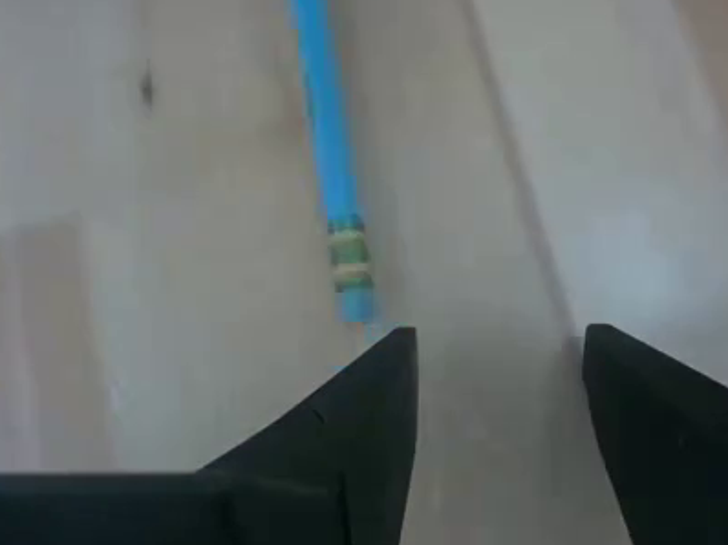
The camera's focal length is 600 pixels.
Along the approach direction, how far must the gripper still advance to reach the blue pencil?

about 5.5 cm

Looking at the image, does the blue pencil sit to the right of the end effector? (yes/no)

no

